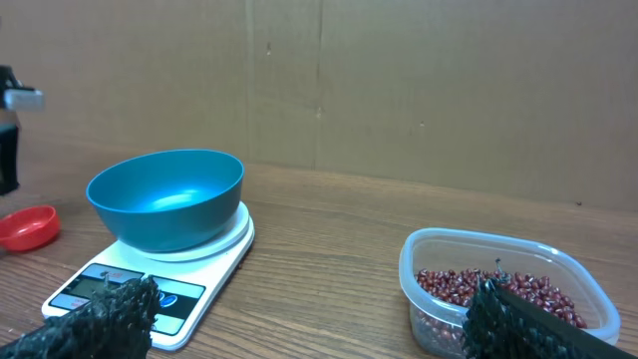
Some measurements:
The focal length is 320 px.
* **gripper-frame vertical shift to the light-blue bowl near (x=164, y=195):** down by 13 cm
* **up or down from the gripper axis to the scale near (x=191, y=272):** down
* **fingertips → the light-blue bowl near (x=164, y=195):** 40 cm
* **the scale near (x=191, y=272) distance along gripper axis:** 19 cm
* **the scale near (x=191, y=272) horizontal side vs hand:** left
